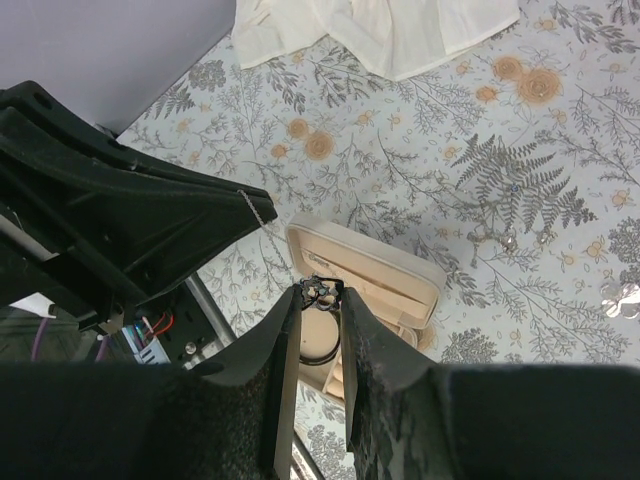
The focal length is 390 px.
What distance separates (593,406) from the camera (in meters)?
0.032

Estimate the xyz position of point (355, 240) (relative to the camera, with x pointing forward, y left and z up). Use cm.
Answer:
(35.1, -2.9, 0.4)

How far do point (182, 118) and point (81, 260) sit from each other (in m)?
0.463

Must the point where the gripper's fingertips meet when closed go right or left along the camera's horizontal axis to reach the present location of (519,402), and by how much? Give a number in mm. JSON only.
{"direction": "right", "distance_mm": 17}

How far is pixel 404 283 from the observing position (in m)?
0.360

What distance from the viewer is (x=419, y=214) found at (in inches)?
17.92

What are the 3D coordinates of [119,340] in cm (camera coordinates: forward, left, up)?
(54.3, 28.5, -13.4)

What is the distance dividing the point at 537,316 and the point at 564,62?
28.8 centimetres

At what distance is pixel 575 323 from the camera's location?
0.392 m

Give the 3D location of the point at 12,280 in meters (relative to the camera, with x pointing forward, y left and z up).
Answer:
(0.162, 0.131, -0.015)

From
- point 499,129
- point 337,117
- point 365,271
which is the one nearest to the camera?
point 365,271

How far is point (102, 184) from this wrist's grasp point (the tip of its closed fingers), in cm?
10.0

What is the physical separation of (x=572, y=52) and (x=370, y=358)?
510mm

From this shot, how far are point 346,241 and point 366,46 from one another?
27.9 centimetres

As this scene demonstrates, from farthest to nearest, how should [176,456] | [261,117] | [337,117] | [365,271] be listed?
[261,117], [337,117], [365,271], [176,456]

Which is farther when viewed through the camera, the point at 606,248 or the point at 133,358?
the point at 133,358

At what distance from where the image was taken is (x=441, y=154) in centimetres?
46.0

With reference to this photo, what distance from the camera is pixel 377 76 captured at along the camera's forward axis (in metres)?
0.500

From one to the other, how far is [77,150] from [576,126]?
469 millimetres

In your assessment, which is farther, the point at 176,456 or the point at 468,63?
the point at 468,63

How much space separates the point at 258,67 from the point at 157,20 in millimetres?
162

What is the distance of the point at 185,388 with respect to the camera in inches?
1.33

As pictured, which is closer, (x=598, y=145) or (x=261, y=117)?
(x=598, y=145)

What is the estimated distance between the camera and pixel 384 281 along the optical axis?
38.7cm

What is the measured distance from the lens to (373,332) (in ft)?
0.317

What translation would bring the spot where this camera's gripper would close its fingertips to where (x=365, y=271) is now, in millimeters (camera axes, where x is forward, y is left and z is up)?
(241, -42, -8)

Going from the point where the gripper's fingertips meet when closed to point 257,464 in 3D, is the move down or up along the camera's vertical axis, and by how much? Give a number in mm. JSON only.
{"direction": "down", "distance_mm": 17}
